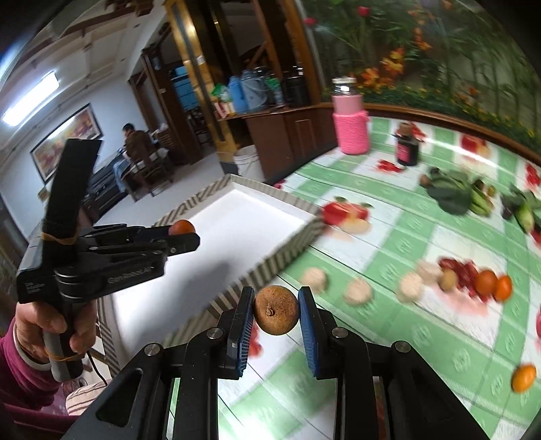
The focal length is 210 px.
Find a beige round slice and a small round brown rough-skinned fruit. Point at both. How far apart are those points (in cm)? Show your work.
Beige round slice: pixel (357, 293), depth: about 19.0 cm
Small round brown rough-skinned fruit: pixel (275, 304), depth: about 11.0 cm
Difference across the image: about 8.5 cm
Depth difference = 19.0 - 11.0 = 8.0 cm
Straight-line distance = sqrt(difference across the image^2 + depth difference^2) = sqrt(8.5^2 + 8.0^2) = 11.7 cm
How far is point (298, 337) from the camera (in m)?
0.190
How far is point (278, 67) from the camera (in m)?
1.135
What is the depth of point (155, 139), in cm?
324.1
